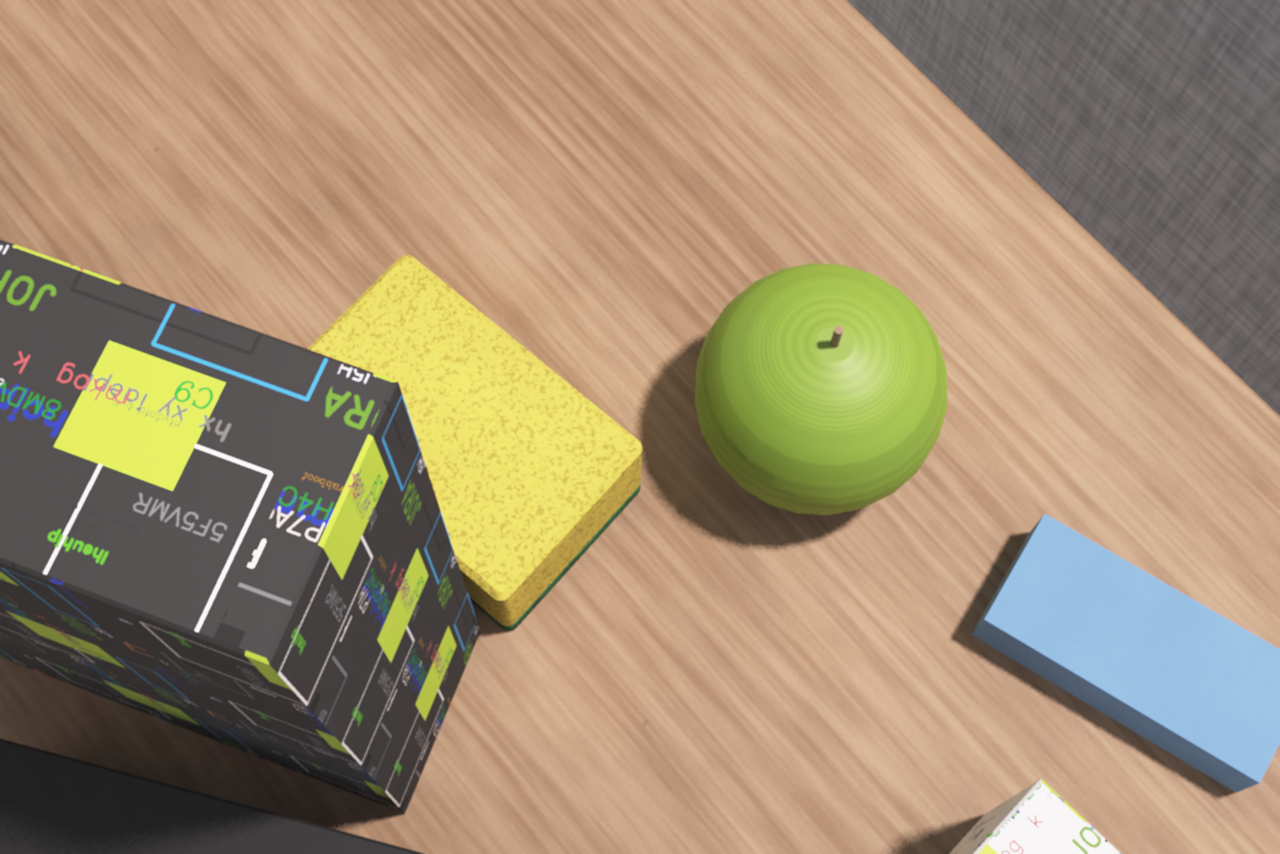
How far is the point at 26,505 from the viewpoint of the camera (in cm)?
31.1

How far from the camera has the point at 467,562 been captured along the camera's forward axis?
1.578 ft

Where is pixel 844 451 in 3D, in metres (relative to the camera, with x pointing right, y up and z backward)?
(0.058, -0.007, -0.475)

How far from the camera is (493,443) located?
0.493 m

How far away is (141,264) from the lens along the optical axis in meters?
0.557

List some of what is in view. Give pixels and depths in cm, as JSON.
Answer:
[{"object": "sponge", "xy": [492, 437], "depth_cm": 49.4}]

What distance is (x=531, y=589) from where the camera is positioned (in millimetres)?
497

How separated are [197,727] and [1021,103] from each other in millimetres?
605

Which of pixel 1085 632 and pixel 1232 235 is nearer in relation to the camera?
pixel 1085 632

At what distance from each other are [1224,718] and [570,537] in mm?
197

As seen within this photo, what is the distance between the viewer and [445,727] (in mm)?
506

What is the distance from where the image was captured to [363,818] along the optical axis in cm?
49.6

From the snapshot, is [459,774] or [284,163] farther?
[284,163]

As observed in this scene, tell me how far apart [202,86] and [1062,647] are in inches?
13.38

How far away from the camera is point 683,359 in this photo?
0.548 meters

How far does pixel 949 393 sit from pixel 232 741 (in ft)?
0.809

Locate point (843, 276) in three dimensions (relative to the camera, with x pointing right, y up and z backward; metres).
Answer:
(0.059, 0.044, -0.489)

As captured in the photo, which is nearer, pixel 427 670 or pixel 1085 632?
pixel 427 670
